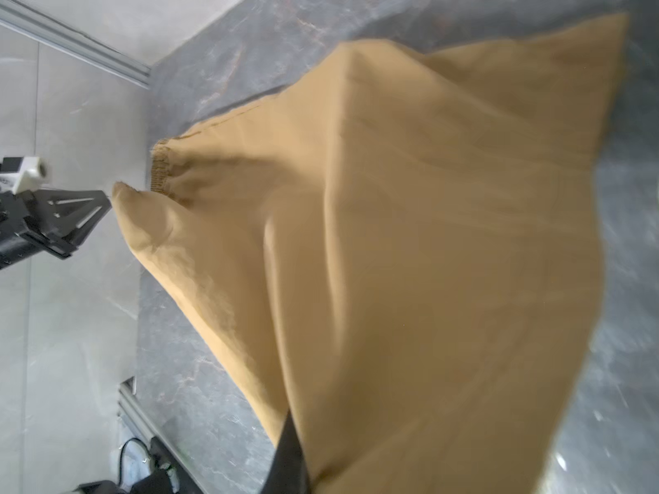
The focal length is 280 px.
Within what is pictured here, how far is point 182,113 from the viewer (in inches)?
19.68

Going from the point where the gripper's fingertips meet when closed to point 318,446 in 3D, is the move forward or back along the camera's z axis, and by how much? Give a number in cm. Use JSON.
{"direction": "back", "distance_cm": 2.5}

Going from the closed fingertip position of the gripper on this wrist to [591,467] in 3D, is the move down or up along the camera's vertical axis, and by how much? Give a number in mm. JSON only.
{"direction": "down", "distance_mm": 79}

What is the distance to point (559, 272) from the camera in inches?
7.57

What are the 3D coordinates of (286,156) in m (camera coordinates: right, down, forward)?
(-0.051, -0.097, 0.314)

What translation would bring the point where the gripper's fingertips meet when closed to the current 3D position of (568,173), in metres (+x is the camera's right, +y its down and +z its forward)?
(0.162, -0.095, 0.098)

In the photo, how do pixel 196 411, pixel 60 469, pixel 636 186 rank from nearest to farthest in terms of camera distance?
pixel 636 186 → pixel 196 411 → pixel 60 469

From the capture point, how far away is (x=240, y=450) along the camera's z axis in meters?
0.386

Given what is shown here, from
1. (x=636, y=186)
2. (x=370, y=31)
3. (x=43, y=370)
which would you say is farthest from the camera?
(x=43, y=370)

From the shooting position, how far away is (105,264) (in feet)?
2.052

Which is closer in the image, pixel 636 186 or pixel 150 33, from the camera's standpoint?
pixel 636 186

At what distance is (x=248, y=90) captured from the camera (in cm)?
38.7

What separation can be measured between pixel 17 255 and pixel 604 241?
60.9 centimetres

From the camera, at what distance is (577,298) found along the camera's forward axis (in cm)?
18.9

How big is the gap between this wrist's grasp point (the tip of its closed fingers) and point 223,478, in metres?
0.448

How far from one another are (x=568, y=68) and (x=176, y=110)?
0.567 meters

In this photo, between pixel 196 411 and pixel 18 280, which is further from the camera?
pixel 18 280

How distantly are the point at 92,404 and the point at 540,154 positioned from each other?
93.1cm

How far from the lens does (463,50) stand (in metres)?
0.216

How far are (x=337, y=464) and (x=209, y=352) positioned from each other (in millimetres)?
435

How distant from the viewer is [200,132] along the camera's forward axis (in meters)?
0.399

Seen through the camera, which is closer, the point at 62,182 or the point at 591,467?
the point at 591,467

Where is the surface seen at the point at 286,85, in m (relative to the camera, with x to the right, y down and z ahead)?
(-0.055, -0.189, 0.342)

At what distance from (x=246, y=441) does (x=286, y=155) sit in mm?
363

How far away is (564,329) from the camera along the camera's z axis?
0.191 metres

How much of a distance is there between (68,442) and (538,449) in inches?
35.30

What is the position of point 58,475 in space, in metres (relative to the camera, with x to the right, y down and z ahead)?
(-0.623, 0.492, 0.590)
